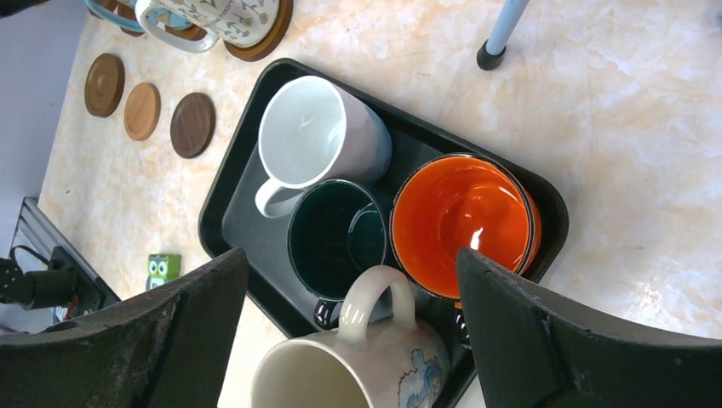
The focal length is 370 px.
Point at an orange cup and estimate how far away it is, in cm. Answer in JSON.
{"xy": [465, 207], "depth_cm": 29.6}
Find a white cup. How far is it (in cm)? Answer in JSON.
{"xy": [324, 139], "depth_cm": 34.8}
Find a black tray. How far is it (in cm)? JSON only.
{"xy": [234, 227], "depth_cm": 44.3}
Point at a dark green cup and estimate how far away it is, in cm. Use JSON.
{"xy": [339, 244], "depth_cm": 33.4}
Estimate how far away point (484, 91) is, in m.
0.303
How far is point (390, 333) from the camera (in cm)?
24.5
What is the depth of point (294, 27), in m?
0.418
